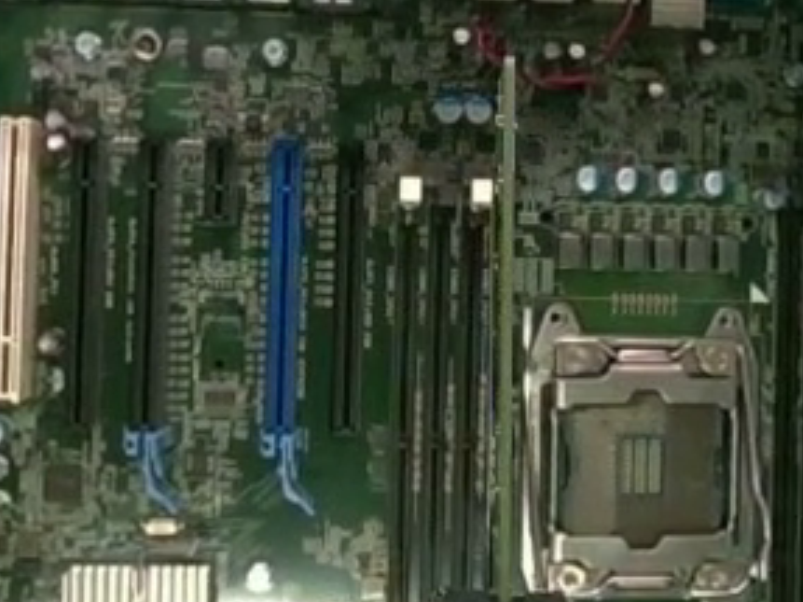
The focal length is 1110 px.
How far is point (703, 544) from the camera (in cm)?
35.6
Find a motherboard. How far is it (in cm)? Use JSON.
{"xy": [328, 320], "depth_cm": 35.3}
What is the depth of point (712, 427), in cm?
36.0
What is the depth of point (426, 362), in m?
0.352
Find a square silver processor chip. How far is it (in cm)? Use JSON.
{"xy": [647, 508], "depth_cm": 35.7}
